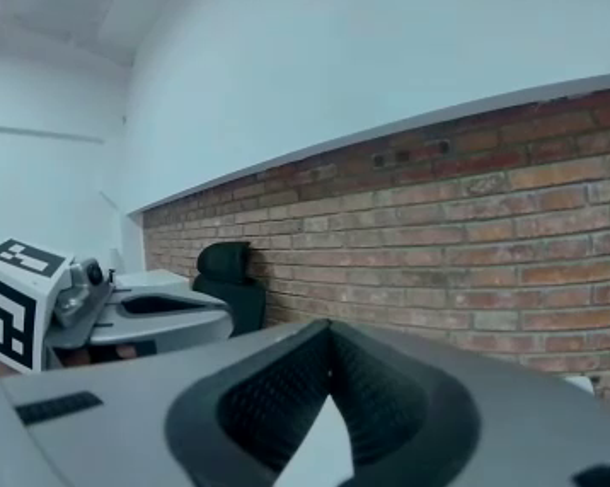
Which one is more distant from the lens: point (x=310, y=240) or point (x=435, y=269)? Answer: Point (x=310, y=240)
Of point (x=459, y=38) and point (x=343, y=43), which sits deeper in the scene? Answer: Point (x=343, y=43)
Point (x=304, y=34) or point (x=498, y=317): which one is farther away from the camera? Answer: Point (x=304, y=34)
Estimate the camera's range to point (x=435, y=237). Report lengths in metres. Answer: Approximately 0.612 metres
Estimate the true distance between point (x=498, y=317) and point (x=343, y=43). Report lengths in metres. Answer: Approximately 0.819 metres
